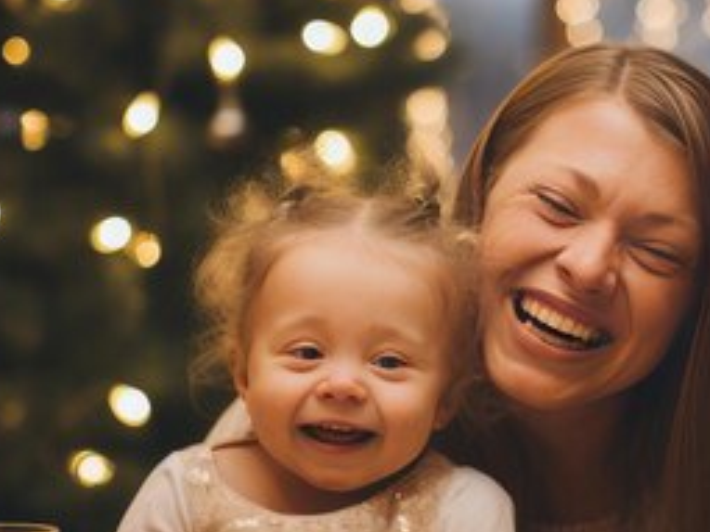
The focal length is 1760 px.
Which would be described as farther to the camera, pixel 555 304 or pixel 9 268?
pixel 9 268

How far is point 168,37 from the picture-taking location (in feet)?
12.6

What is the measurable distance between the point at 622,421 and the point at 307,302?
51 centimetres

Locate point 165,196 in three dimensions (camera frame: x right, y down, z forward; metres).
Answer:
(-0.40, -0.15, 3.80)

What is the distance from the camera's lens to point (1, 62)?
13.1 ft

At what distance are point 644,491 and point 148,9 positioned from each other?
224cm

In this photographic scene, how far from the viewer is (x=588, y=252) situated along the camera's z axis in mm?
1890

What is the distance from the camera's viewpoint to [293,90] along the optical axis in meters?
3.91

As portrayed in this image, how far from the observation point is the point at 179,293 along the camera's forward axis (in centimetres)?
387

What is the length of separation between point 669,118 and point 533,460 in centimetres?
45

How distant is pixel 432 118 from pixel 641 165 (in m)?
3.49

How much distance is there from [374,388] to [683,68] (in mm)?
640

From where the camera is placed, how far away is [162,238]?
381cm

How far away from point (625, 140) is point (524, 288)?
8.3 inches

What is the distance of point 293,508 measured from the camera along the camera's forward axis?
1.82 meters

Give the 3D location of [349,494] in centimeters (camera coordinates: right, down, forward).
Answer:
(-1, 24, 184)

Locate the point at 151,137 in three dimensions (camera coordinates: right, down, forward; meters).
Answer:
(-0.42, -0.27, 3.75)

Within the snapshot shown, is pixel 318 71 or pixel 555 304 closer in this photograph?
pixel 555 304

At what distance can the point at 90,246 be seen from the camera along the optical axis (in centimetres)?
383

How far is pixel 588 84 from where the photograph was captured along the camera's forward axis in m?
2.10

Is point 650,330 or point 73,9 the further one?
point 73,9
